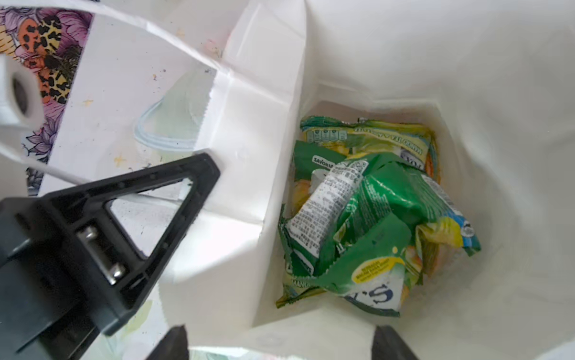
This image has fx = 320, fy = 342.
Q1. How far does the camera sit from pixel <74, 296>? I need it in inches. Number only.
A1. 5.3

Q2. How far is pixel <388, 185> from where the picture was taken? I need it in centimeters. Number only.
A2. 21.4

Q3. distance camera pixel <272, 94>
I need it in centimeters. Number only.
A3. 19.2

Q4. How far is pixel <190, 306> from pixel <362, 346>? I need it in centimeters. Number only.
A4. 9.0

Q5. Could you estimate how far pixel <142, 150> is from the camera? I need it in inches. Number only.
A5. 19.9

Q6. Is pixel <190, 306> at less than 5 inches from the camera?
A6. no

